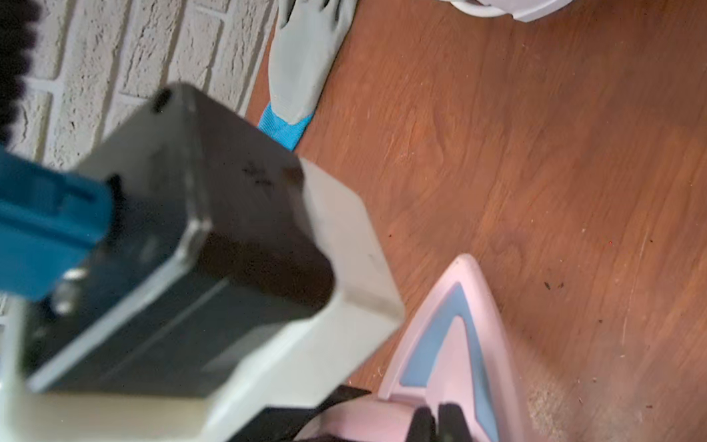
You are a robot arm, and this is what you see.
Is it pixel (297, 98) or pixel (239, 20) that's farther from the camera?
Pixel (239, 20).

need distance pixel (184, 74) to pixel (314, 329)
55 cm.

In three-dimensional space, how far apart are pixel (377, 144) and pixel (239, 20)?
30 cm.

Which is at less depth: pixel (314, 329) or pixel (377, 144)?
Pixel (314, 329).

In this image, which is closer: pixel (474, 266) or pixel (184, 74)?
Pixel (474, 266).

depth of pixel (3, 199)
6 cm.

